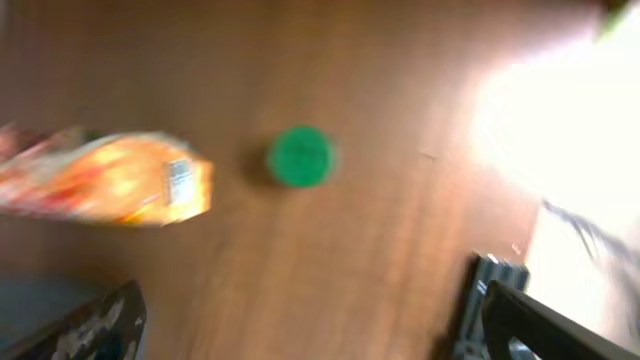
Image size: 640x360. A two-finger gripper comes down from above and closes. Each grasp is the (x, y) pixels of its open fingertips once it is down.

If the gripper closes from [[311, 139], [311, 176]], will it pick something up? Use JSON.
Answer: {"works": false, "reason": "too_narrow"}

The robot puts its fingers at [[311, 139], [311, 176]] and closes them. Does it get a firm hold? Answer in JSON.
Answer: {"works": false, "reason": "too_narrow"}

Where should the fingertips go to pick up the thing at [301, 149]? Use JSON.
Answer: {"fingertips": [[302, 193], [313, 121]]}

